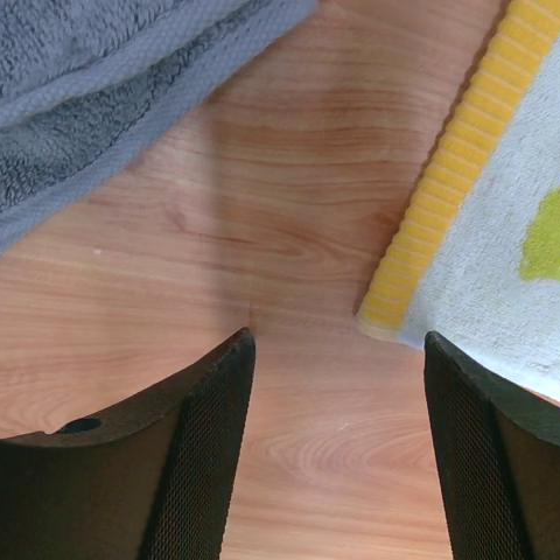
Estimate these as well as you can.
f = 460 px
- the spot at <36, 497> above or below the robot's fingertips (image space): Below.
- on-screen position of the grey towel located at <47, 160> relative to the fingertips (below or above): Above.
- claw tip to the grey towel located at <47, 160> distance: 9.5 cm.
